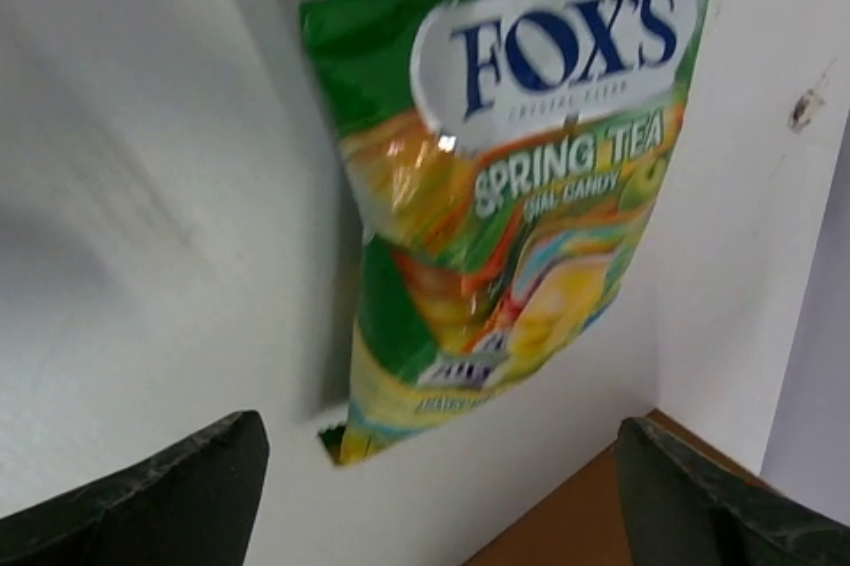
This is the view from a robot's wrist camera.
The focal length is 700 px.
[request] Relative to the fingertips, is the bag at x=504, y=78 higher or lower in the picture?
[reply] higher
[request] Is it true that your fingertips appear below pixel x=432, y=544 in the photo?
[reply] no
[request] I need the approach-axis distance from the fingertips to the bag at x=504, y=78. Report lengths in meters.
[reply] 0.070 m
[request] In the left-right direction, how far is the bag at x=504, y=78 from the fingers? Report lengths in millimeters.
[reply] 15 mm right
